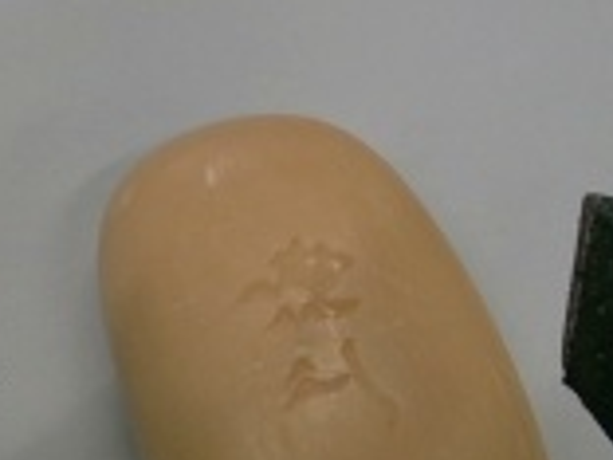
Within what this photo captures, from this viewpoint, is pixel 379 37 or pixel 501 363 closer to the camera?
pixel 501 363

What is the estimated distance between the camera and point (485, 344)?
0.134 metres

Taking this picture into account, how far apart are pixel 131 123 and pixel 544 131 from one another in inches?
3.30

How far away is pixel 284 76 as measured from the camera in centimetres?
17.8

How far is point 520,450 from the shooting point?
0.128 metres

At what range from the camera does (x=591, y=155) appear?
0.180m

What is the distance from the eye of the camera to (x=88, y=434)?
0.138 meters

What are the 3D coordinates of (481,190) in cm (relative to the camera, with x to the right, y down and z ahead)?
(3.3, -0.8, 17.2)

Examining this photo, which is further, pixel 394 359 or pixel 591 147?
pixel 591 147

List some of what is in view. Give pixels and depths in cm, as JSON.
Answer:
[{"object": "peach soap bar", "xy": [328, 383], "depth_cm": 12.3}]

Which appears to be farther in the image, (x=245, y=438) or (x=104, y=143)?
(x=104, y=143)

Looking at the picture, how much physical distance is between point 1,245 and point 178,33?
61 millimetres

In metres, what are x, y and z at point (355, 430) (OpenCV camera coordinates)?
(0.006, 0.028, 0.120)

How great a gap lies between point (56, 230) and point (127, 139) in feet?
0.079

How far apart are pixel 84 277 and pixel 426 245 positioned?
2.36 inches

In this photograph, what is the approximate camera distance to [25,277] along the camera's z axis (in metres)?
0.149

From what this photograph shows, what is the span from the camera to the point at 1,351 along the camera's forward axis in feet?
0.465

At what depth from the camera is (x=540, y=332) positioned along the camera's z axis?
6.27 inches
